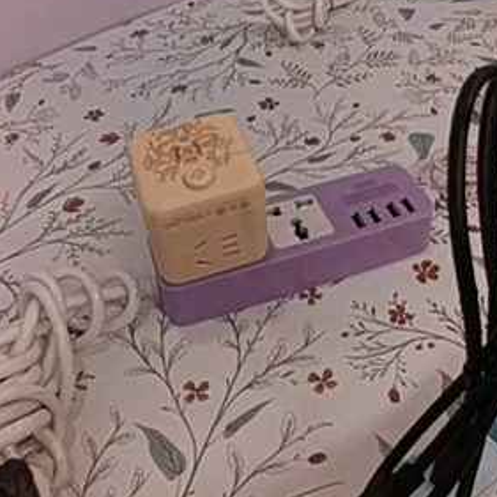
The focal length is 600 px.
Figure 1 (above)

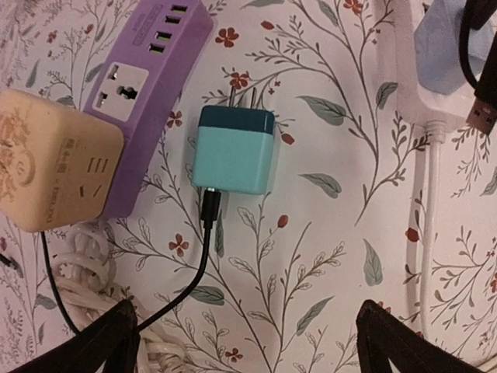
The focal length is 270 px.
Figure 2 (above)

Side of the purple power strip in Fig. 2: left.
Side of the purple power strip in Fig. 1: right.
